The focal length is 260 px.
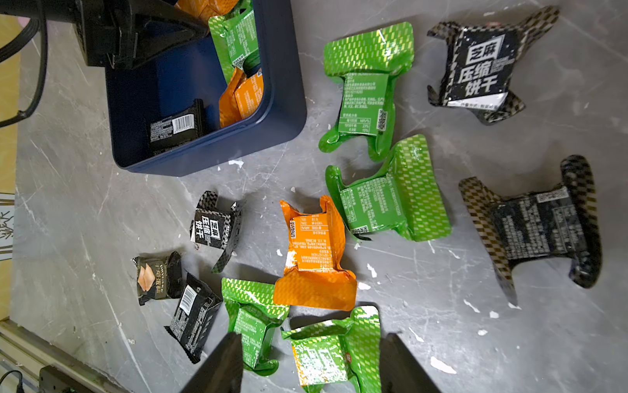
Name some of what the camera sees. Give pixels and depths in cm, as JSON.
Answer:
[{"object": "storage box", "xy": [285, 83], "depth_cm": 20.1}]

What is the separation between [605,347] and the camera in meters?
0.16

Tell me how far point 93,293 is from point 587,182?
20.58 inches

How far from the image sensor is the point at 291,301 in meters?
0.21

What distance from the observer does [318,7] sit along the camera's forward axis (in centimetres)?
23.2

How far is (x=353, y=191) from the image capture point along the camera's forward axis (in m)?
0.20

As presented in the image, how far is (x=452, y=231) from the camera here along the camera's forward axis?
188 mm

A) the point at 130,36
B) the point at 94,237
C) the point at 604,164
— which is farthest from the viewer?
the point at 94,237

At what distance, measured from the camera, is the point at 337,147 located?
20.9 centimetres

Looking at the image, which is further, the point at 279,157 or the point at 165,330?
the point at 165,330

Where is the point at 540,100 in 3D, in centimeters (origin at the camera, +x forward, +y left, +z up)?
(17.0, -14.2, 5.6)

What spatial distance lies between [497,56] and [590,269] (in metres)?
0.12

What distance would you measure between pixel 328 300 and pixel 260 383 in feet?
0.40

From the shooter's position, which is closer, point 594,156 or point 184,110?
point 594,156

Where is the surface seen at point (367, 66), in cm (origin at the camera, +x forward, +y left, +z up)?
(20.1, -4.0, 9.2)

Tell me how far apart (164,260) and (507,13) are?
35.6 centimetres

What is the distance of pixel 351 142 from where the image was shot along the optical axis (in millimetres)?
217

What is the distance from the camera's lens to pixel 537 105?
0.17 m
